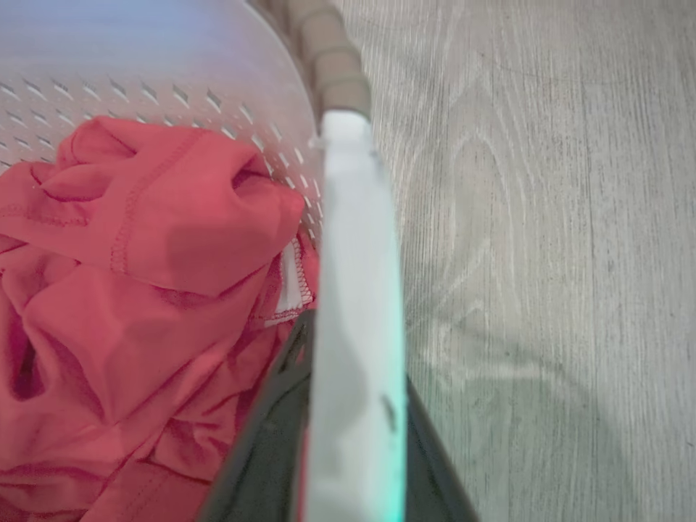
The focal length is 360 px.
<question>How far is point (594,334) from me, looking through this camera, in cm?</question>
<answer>20.4 cm</answer>
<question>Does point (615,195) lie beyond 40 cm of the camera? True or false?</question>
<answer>False</answer>
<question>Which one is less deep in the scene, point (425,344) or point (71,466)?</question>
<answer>Point (71,466)</answer>
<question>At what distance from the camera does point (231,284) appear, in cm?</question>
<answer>13.7 cm</answer>
